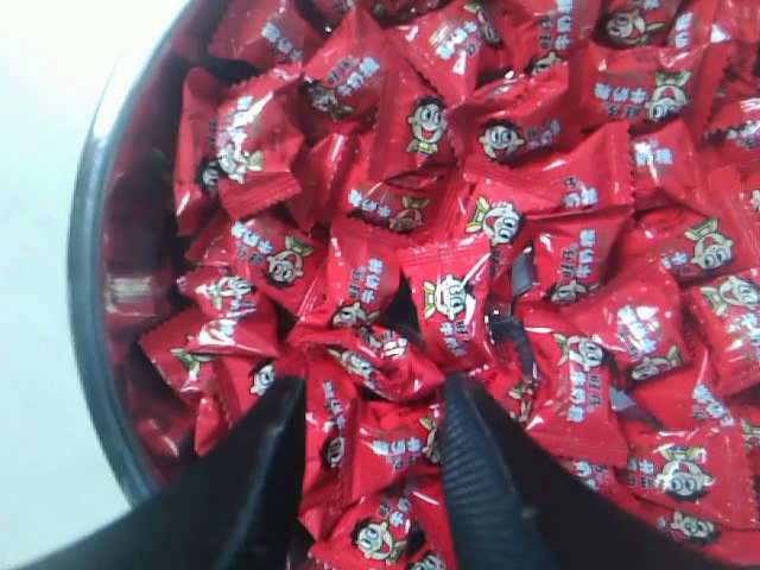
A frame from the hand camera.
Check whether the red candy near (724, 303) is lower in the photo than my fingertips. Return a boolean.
False
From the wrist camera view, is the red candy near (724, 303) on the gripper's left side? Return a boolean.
False
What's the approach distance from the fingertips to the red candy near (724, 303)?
4.6 cm
